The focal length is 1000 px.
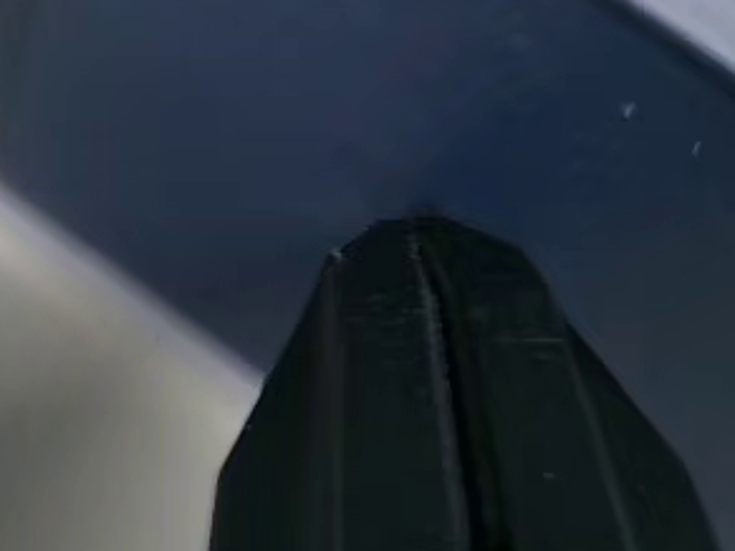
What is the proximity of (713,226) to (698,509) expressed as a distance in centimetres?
3.4

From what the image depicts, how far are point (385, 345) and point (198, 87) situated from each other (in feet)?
0.154

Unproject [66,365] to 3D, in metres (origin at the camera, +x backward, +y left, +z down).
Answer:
(-0.140, 0.042, 0.012)

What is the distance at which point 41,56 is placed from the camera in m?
0.115

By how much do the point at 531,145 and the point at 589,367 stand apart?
0.092 feet

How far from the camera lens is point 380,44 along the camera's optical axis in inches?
3.67

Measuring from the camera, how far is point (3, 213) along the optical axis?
0.477 feet

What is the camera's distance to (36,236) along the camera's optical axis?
5.71 inches

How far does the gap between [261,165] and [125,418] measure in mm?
49

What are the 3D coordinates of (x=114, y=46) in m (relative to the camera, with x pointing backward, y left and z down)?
(-0.108, 0.028, -0.026)

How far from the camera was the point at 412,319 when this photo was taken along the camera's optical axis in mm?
75

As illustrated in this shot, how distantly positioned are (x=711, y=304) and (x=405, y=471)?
0.159 feet

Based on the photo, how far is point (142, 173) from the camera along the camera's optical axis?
12.1 cm

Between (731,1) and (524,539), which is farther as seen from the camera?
(731,1)

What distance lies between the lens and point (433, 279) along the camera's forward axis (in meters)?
0.082

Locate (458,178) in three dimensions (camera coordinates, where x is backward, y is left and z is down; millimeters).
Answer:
(-99, -9, -10)

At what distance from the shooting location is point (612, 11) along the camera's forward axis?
84 mm

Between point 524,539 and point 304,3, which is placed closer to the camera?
point 524,539

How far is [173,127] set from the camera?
4.40 inches
